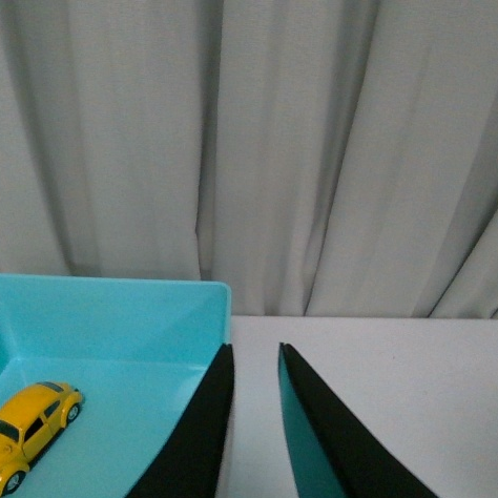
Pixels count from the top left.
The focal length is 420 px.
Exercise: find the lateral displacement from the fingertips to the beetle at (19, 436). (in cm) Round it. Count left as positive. +15
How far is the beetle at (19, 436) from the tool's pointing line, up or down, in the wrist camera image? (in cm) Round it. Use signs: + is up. -20
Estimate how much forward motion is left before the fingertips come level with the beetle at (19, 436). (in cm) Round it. 13
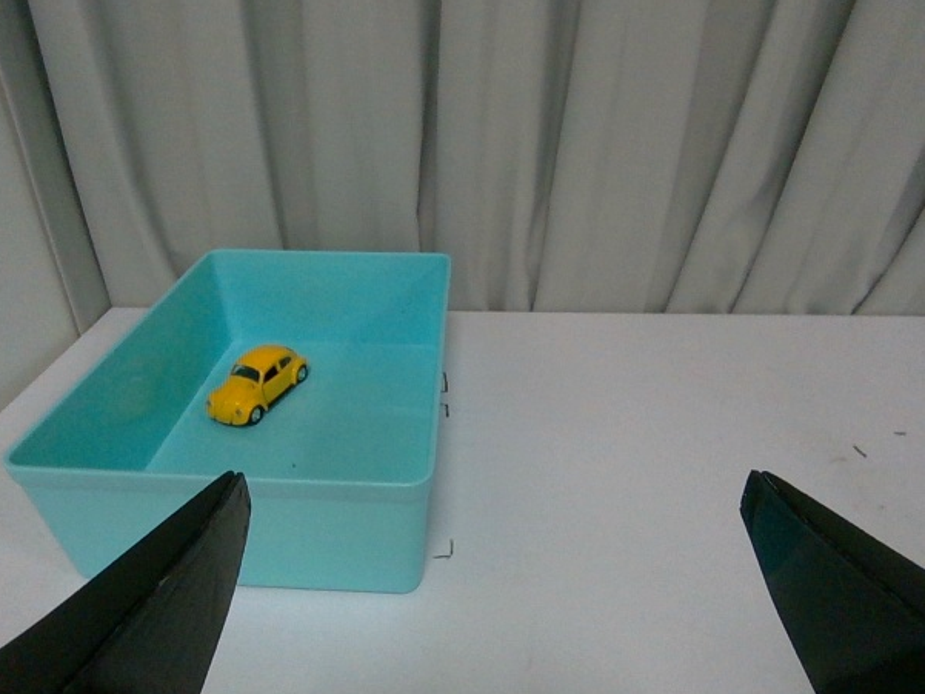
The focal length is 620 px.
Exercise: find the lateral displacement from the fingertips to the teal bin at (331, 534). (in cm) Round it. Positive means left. +6
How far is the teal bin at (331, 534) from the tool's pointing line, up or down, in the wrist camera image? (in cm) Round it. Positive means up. -19
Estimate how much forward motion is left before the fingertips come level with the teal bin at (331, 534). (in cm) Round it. 16
